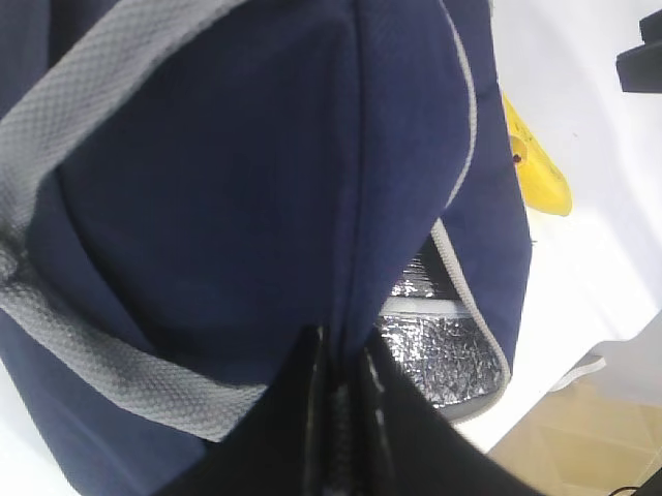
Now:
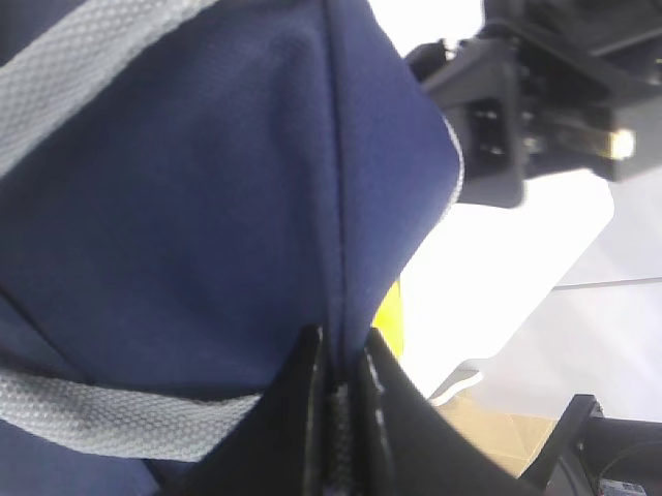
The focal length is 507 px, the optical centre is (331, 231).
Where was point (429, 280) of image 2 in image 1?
[559, 255]
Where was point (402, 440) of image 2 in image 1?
on the gripper
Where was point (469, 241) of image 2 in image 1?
[604, 213]
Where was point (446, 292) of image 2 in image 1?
[578, 269]
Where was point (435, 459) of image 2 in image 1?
on the gripper
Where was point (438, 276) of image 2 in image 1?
[568, 251]
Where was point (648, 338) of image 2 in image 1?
out of view
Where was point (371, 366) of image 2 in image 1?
on the gripper
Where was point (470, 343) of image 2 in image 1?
[605, 324]
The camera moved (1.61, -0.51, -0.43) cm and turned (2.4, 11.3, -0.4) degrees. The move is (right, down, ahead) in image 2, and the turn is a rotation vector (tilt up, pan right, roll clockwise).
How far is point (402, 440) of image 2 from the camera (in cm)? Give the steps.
Same point in image 1: it moves with the camera, so can't triangulate
Depth ≈ 7.3 cm
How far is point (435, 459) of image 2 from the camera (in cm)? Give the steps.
Same point in image 1: it moves with the camera, so can't triangulate
Depth ≈ 6.8 cm
